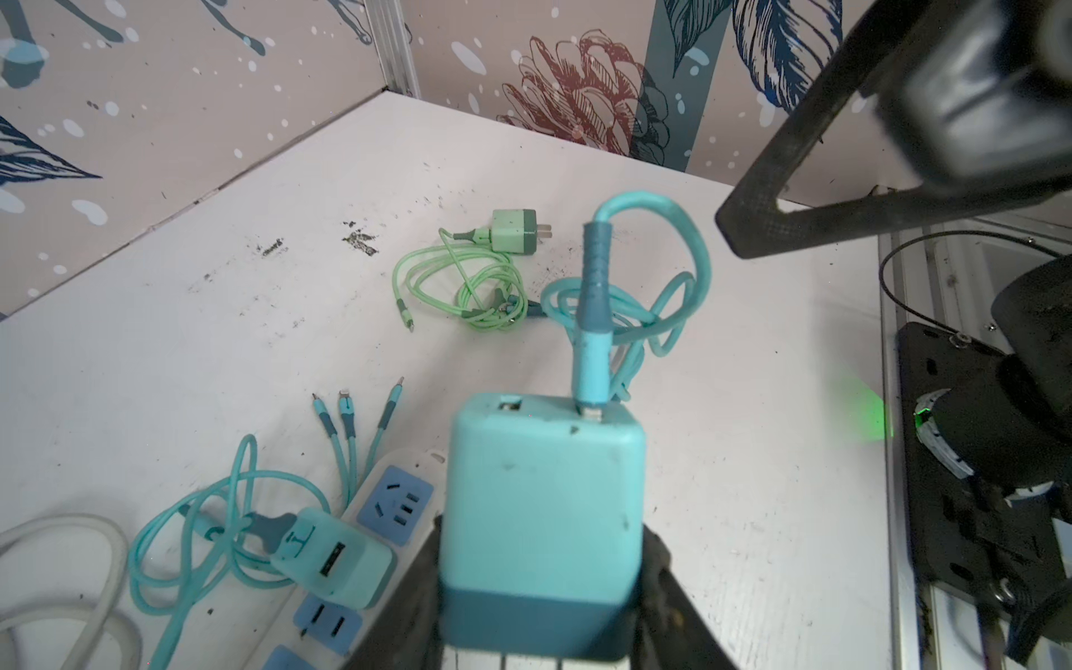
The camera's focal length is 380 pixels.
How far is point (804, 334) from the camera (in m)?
0.325
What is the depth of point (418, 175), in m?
0.474
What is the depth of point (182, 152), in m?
0.452
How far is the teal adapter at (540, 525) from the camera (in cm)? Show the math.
Actual size: about 3.9 cm
Edges: (444, 517), (642, 534)
Apparent size = sqrt((642 - 444)^2 + (534 - 517)^2) = 199 px
Distance from the camera = focal length * actual size / apparent size = 380 * 3.9 / 199 = 7.4 cm
